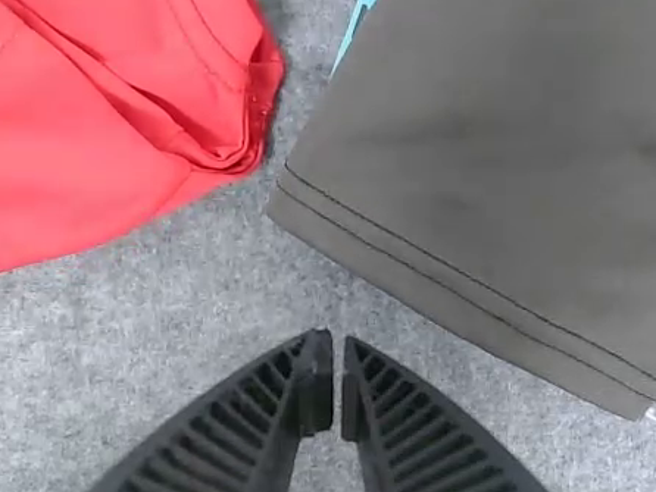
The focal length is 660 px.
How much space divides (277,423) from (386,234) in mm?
125

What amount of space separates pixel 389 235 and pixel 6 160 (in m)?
0.133

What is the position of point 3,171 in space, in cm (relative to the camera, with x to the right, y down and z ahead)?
(-11.0, -2.6, 23.7)

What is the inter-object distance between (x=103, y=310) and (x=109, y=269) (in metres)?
0.016

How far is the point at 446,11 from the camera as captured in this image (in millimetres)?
214

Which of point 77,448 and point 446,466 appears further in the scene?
point 77,448

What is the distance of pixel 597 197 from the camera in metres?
0.215

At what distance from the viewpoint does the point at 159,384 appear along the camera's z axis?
0.266 meters

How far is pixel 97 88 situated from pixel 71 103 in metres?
0.010

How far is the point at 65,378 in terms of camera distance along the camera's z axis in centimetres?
26.4

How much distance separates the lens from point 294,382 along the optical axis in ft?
0.384

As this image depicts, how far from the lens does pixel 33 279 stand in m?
0.261

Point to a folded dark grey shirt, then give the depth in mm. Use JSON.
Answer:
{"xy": [586, 140], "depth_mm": 216}

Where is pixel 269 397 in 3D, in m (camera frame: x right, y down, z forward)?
(-0.010, 0.025, 0.113)

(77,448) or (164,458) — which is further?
(77,448)

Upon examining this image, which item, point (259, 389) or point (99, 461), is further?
point (99, 461)

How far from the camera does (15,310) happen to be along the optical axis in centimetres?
26.1

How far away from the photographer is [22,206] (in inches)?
9.41
